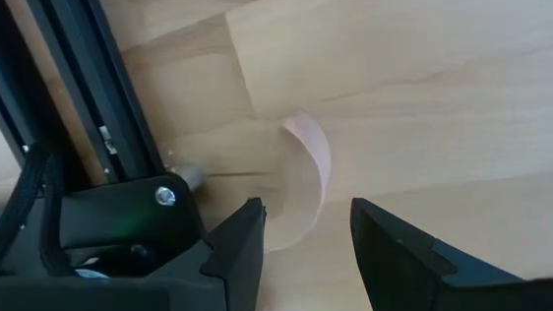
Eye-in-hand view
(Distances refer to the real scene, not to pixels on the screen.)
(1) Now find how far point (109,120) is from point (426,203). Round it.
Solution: ~0.15 m
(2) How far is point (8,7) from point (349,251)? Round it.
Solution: ~0.21 m
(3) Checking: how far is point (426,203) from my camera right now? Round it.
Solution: ~0.14 m
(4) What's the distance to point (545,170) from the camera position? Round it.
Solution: ~0.13 m
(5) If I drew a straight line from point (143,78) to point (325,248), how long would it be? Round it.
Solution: ~0.12 m
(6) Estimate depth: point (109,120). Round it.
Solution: ~0.15 m
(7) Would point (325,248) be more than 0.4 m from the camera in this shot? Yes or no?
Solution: no
